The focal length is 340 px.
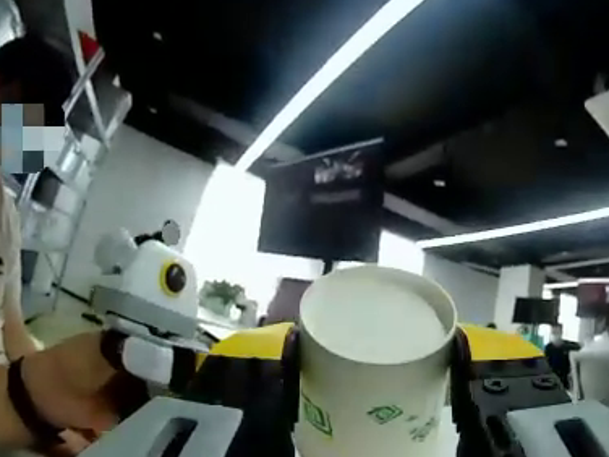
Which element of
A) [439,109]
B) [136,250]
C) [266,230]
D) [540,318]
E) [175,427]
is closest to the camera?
[175,427]

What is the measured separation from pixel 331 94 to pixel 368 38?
1.109 m

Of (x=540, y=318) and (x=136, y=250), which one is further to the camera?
(x=540, y=318)

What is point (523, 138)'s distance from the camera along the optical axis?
2538 millimetres

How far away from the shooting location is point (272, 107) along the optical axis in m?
3.494

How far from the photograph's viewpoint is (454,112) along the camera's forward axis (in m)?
2.630

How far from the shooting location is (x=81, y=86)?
1.761 m

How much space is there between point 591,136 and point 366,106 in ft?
6.933

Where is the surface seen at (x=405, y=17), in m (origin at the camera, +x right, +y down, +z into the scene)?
(0.637, -1.405, 1.901)

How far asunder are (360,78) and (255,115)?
4.890ft

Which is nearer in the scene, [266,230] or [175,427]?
[175,427]

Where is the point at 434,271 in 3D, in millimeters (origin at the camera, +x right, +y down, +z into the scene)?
(2325, 829, 5897)

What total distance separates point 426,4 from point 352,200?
1616 mm

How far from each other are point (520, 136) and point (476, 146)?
474mm

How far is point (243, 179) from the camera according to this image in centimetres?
529.3

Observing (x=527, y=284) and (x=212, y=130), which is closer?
(x=212, y=130)

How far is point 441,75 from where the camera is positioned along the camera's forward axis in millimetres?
2281

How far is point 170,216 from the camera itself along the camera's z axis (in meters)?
4.820

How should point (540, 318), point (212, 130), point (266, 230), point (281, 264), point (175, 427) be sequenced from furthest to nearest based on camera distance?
1. point (281, 264)
2. point (212, 130)
3. point (540, 318)
4. point (266, 230)
5. point (175, 427)

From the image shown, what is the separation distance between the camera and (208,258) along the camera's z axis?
4939 mm

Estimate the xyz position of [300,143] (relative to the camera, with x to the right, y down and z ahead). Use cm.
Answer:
(-6.1, -103.6, 412.7)

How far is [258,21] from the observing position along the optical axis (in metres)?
2.365

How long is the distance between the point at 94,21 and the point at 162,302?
155.94 inches
